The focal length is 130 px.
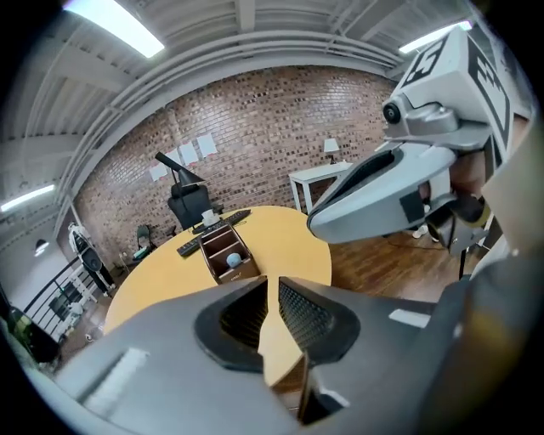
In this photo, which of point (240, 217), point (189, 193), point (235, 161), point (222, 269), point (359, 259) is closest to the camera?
point (222, 269)

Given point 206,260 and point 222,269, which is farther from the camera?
point 222,269

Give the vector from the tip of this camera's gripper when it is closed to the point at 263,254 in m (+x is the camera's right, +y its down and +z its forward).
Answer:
(-0.032, 0.071, 0.287)

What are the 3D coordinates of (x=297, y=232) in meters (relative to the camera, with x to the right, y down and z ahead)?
(0.093, 0.061, 0.456)

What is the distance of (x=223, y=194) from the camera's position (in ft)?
6.01

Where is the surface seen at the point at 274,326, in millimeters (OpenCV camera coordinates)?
(5, 204, 191)

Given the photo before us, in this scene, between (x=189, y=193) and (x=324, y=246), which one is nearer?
(x=324, y=246)

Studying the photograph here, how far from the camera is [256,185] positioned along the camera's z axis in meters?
1.85

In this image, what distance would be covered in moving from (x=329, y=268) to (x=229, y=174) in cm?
179.1

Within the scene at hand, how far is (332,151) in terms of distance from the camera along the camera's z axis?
177.7cm

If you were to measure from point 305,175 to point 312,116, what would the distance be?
99.7 centimetres

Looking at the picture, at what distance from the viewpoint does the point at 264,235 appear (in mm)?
501

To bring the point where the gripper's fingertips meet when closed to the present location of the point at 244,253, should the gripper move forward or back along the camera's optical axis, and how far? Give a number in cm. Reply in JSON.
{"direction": "forward", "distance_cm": 21.9}

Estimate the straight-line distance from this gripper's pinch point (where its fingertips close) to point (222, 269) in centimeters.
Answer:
27.0

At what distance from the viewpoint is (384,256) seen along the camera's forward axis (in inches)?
40.79

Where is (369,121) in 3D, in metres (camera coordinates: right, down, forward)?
(1.721, -1.652, 1.616)

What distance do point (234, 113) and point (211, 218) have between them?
5.153ft

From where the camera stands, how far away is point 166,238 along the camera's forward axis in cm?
196.2

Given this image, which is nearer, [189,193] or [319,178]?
[319,178]

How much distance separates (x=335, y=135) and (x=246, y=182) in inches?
61.57

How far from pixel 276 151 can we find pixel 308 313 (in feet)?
6.25

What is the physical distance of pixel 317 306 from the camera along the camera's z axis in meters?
0.07

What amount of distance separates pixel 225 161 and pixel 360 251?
205.4cm

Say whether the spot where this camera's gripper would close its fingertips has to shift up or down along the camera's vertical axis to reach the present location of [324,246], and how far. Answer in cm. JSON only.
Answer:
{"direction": "down", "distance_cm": 3.6}

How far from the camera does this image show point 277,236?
1.532ft

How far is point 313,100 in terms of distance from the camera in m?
1.47

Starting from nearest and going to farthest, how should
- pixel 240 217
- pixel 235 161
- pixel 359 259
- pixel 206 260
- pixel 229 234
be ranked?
1. pixel 206 260
2. pixel 229 234
3. pixel 240 217
4. pixel 359 259
5. pixel 235 161
